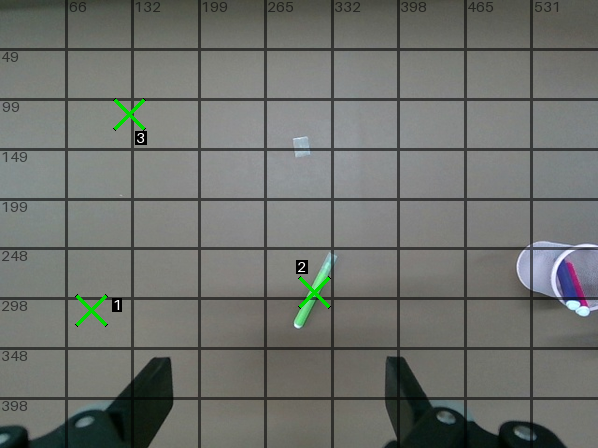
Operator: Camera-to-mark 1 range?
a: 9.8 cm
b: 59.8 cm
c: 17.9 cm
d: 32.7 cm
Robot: b
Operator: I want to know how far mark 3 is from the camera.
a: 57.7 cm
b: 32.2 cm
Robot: a
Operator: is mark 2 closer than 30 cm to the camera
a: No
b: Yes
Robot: a
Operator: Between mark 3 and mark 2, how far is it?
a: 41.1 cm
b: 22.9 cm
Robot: a
